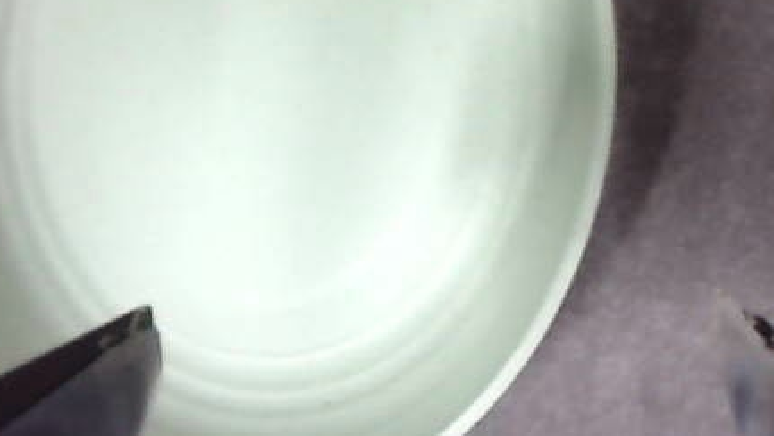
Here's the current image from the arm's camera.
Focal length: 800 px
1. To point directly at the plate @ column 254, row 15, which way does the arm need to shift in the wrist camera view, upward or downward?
up
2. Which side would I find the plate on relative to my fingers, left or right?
left
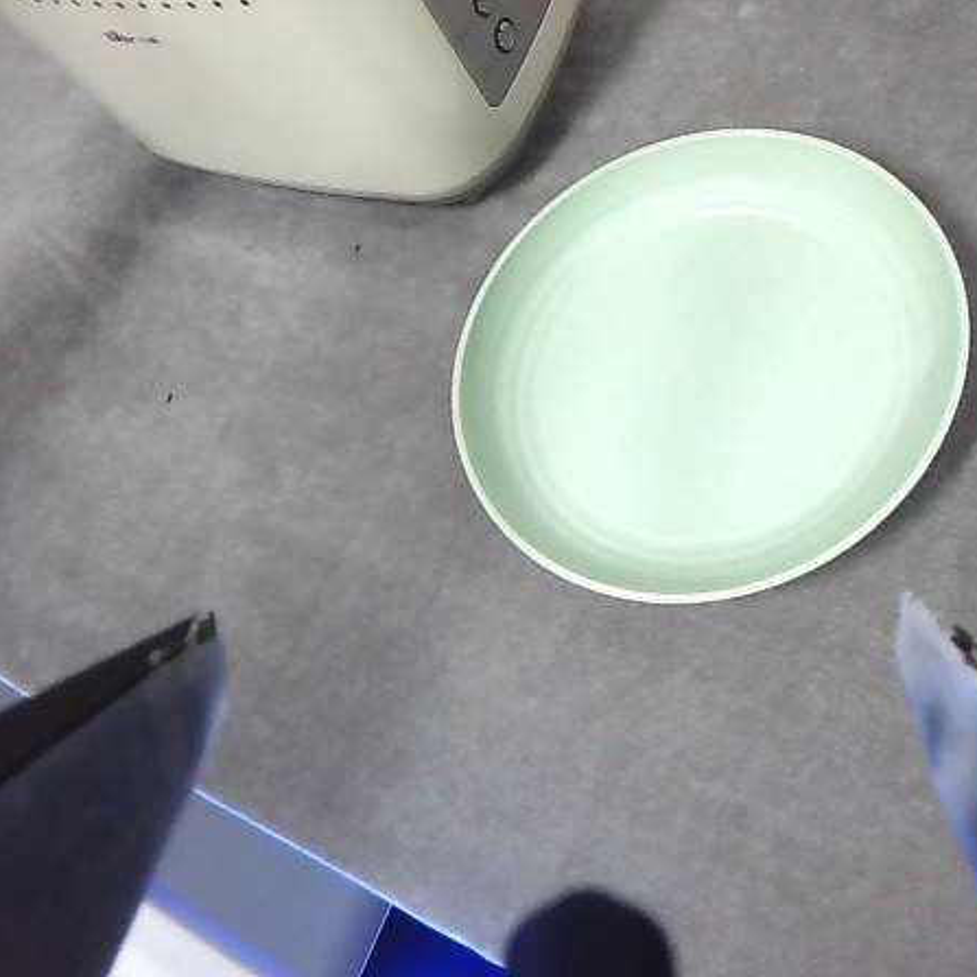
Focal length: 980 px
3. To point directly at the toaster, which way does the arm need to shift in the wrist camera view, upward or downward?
up
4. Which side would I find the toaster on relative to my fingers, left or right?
left
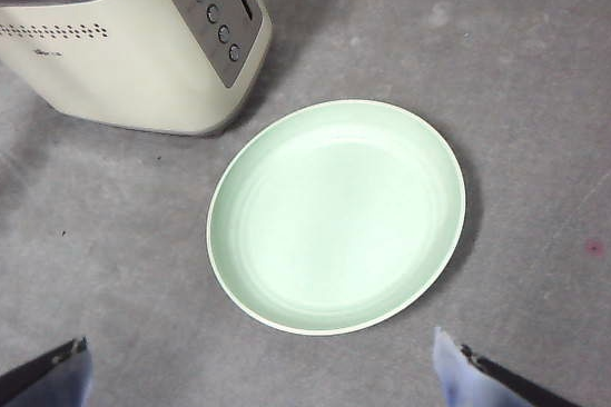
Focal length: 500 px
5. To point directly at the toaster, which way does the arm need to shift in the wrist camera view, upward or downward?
up
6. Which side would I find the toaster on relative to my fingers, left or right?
left
